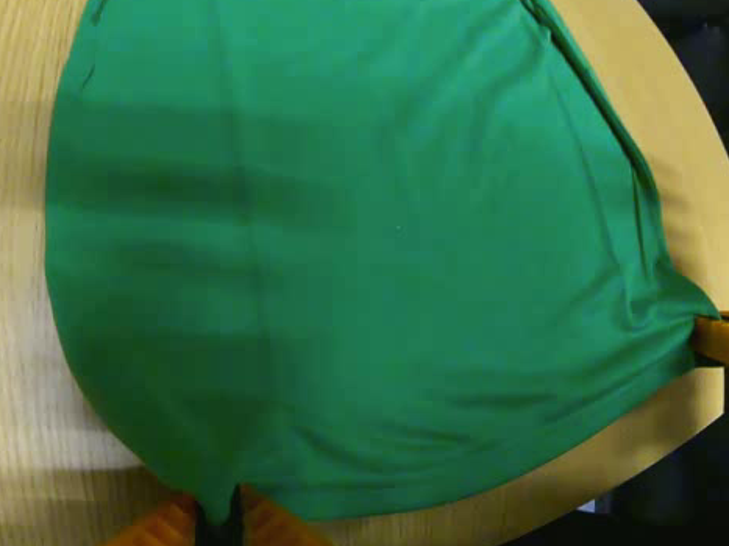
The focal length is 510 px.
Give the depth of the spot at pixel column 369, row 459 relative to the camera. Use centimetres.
17.2 cm
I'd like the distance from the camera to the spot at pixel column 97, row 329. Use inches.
5.5 in
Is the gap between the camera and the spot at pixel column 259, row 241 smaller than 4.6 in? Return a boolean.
false
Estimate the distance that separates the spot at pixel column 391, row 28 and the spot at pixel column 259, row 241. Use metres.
0.162 m
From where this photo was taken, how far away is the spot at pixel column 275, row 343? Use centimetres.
16.5 cm
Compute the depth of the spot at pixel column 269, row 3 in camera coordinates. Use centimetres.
20.7 cm
